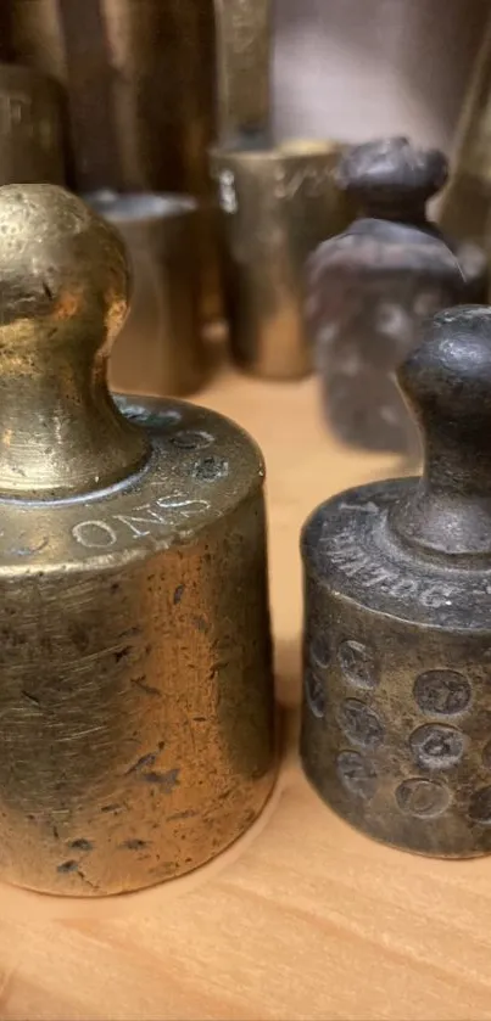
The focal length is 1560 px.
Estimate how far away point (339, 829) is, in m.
0.25
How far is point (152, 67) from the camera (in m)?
0.38
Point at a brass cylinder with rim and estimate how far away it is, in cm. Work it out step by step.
Position in the image: (274, 246)
Opposite edges: (264, 377), (284, 144)
Apparent size = √((284 - 264)² + (377 - 144)²) = 234 px
Actual size ≈ 5.8 cm
Distance from the camera = focal length × actual size / apparent size = 1560 × 5.8 / 234 = 38.7 cm
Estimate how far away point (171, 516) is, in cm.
22.5
